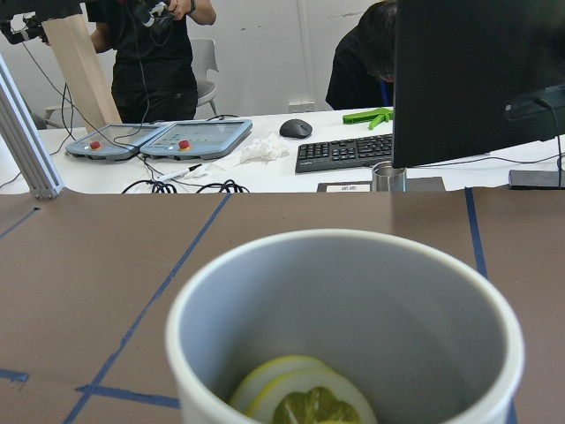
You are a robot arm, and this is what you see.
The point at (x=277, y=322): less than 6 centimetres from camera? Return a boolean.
False
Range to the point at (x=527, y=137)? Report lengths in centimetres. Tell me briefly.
The point at (x=527, y=137) lies at roughly 65.9 centimetres from the camera.
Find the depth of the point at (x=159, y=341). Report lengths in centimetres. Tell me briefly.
Seen from the camera, the point at (x=159, y=341) lies at a depth of 47.2 centimetres.
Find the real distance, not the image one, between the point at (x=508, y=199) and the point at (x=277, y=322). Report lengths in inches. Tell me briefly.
The point at (x=508, y=199) and the point at (x=277, y=322) are 22.3 inches apart.
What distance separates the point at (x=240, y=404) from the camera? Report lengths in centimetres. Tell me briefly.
The point at (x=240, y=404) sits 12.6 centimetres from the camera.
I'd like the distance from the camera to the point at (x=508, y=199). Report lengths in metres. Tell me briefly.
From where the picture was taken, the point at (x=508, y=199) is about 0.594 metres away.
